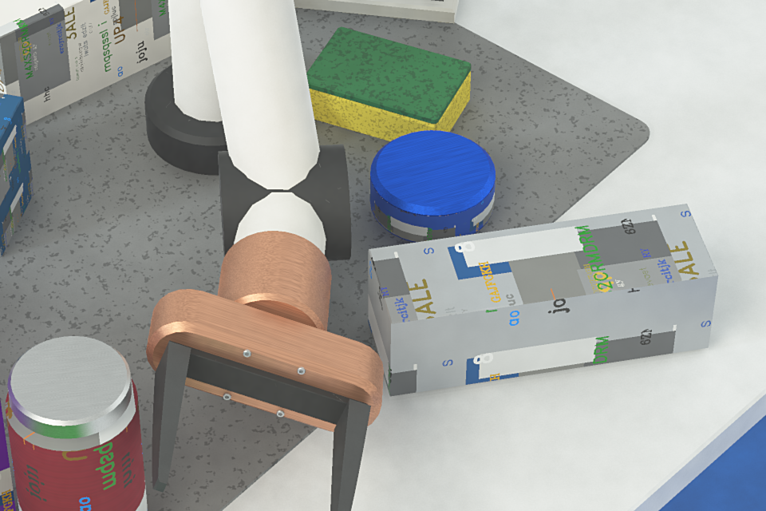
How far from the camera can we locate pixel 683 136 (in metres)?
1.84

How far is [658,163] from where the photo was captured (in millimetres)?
1816

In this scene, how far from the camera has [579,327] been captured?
5.392 feet

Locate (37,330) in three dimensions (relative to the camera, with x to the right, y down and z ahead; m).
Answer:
(-0.226, 0.049, 1.690)

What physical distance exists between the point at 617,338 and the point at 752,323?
104mm

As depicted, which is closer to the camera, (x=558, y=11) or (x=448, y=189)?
(x=448, y=189)

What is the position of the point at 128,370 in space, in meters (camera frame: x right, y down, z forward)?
(-0.146, 0.066, 1.486)

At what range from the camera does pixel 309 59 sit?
74.40 inches

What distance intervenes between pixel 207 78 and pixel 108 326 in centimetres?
18.9

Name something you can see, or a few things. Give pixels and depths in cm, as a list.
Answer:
- box [540, 299]: 162.0 cm
- sponge [386, 86]: 181.6 cm

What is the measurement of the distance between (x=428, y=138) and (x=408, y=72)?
0.236 feet

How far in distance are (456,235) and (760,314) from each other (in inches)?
8.25

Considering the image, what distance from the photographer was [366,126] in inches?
71.77

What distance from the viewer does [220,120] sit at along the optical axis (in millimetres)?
1787

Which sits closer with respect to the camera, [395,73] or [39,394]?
[39,394]

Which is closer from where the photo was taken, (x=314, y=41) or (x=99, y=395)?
(x=99, y=395)

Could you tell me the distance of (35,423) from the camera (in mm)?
1462

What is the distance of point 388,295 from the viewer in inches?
63.81
